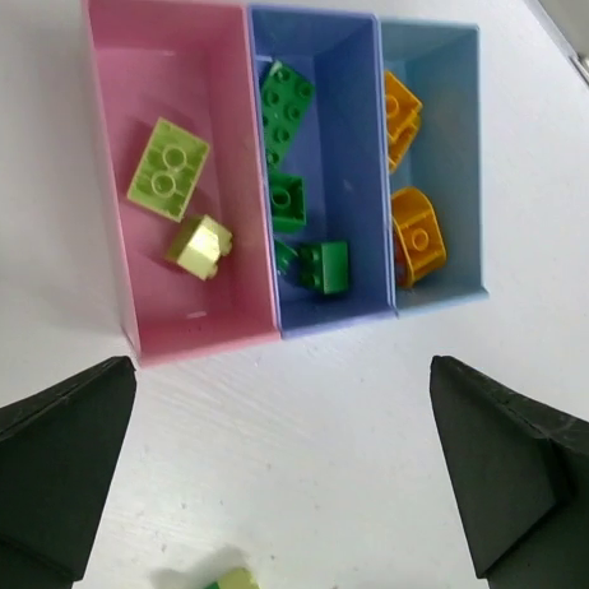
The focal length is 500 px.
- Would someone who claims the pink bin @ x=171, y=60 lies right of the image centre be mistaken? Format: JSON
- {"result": "yes"}
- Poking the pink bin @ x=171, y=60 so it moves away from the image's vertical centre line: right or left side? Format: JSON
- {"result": "right"}
